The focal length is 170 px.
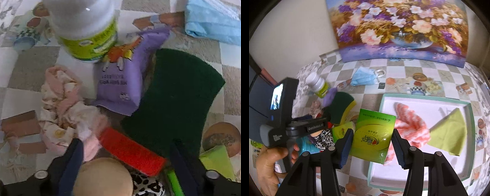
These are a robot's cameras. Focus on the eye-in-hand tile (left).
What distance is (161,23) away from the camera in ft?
0.634

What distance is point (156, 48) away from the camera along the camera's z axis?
0.502ft

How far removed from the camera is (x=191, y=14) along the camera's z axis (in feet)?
0.566

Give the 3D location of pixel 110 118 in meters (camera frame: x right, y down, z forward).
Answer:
(-0.009, 0.020, 0.160)

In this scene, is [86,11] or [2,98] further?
[2,98]

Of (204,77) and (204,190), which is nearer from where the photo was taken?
(204,190)

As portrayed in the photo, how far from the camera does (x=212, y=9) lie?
170 millimetres

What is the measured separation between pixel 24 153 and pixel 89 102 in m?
0.098

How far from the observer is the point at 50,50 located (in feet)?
0.636

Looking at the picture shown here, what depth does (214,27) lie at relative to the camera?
165mm

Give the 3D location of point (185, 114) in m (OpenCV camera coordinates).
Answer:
(0.056, 0.014, 0.136)

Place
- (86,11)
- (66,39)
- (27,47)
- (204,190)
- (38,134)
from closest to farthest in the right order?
(204,190) → (86,11) → (66,39) → (38,134) → (27,47)

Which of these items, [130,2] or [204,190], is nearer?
[204,190]

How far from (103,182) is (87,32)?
4.62 inches

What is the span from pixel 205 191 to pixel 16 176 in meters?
0.194

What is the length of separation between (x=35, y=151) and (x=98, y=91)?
9.8 cm

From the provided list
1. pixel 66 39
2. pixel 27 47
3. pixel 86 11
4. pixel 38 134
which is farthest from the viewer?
pixel 27 47

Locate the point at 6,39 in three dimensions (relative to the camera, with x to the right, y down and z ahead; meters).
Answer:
(-0.178, -0.090, 0.207)

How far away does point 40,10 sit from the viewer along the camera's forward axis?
0.215 m

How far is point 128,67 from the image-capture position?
0.132 metres

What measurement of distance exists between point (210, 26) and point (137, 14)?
9.3 centimetres

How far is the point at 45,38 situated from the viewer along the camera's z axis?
0.656ft
